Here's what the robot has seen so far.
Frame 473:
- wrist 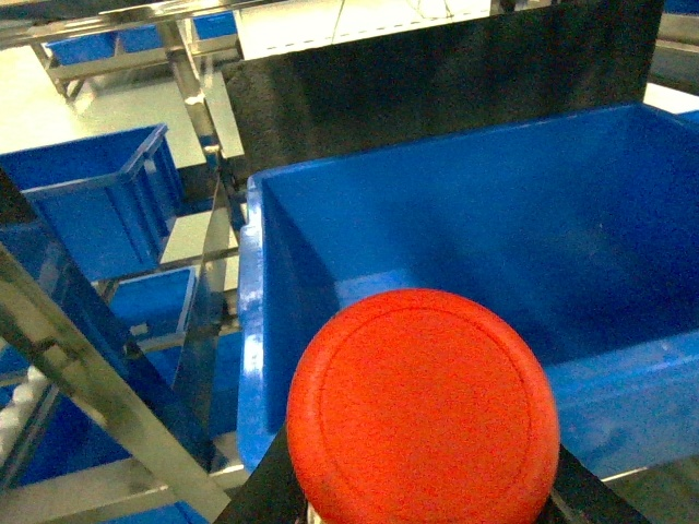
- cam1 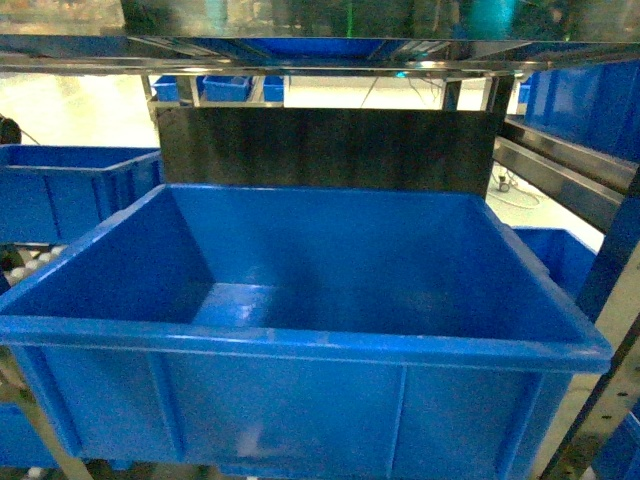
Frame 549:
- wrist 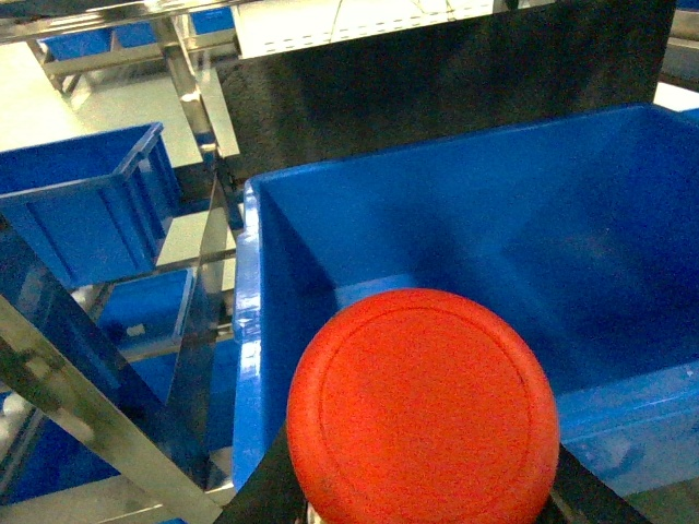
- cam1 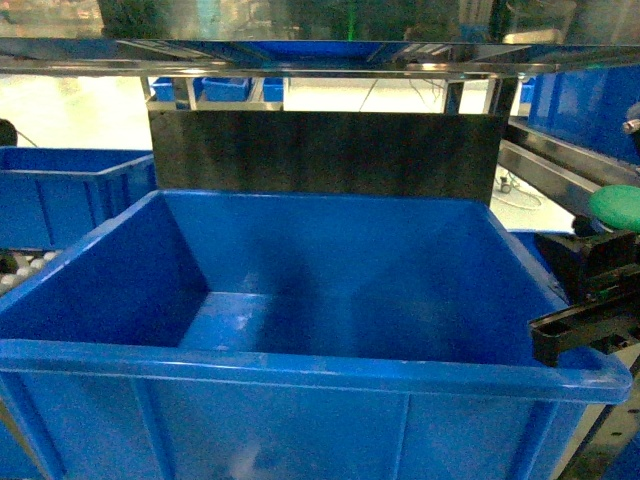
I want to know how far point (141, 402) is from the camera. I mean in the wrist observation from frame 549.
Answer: I'd say 12.0 in.
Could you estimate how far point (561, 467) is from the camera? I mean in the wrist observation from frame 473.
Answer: I'd say 2.6 in.
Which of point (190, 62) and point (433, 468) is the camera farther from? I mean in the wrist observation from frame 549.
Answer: The more distant is point (190, 62).
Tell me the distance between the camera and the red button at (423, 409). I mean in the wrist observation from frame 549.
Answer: Roughly 2.6 in.
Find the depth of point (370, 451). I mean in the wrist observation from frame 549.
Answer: Estimated at 2.5 in.
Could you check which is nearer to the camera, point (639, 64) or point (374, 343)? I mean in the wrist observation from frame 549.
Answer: I'd say point (374, 343).
